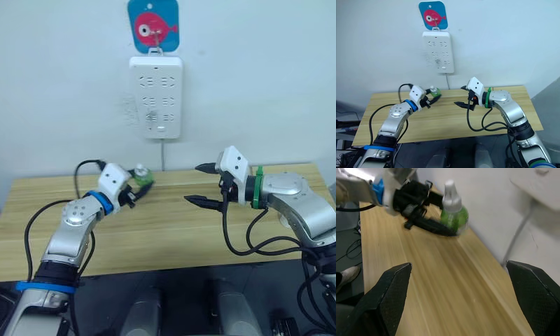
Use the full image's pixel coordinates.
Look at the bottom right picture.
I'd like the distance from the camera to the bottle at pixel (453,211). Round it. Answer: It's about 21 cm away.
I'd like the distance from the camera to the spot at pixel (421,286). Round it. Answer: It's about 31 cm away.
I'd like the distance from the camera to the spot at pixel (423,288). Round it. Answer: It's about 31 cm away.
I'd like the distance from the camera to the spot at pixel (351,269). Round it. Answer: It's about 93 cm away.
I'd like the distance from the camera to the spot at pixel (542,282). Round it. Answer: It's about 7 cm away.
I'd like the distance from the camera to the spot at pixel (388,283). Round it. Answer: It's about 7 cm away.
